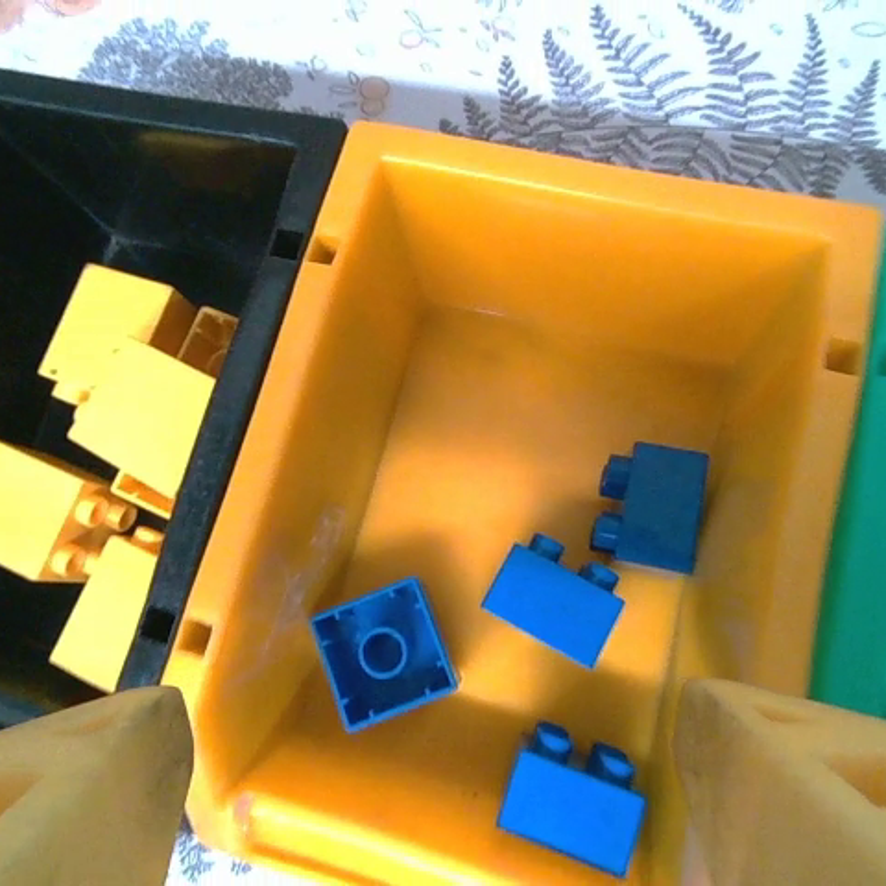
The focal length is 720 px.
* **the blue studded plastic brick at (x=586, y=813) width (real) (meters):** 0.031
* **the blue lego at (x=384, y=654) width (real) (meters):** 0.032
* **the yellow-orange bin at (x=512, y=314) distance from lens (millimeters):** 227
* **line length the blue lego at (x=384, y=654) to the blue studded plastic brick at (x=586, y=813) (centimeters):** 6.3
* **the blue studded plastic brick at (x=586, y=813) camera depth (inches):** 6.7
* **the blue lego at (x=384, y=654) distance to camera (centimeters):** 19.6
